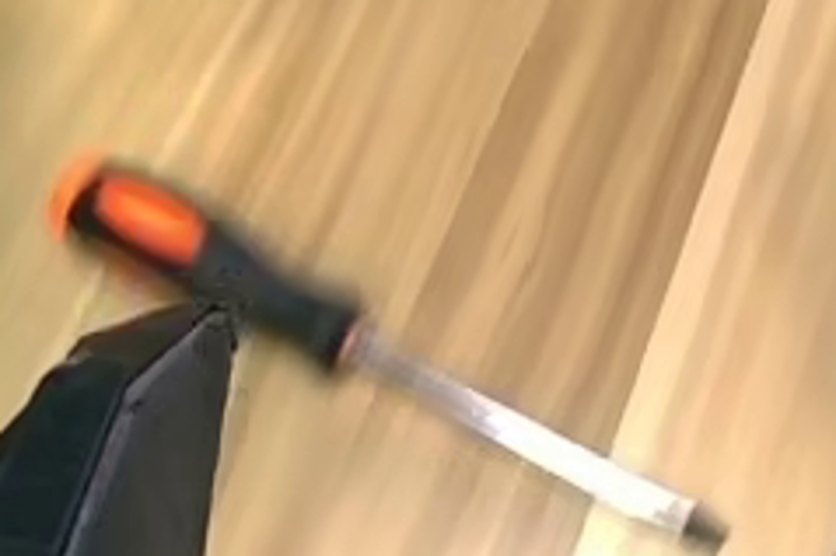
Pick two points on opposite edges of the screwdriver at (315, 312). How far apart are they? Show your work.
Actual span ≈ 17.6 cm
Opposite edges: (64, 182), (719, 522)
Apparent span = sqrt((719 - 64)^2 + (522 - 182)^2) = 738 px
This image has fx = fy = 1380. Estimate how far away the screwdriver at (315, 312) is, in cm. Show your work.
Distance = focal length * actual span / apparent span = 1380 * 17.6 / 738 = 32.9 cm
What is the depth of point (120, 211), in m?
0.330
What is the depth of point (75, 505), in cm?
9.2
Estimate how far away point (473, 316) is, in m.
0.326
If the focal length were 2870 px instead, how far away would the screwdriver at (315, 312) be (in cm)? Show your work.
Distance = focal length * actual span / apparent span = 2870 * 17.6 / 738 = 68.4 cm
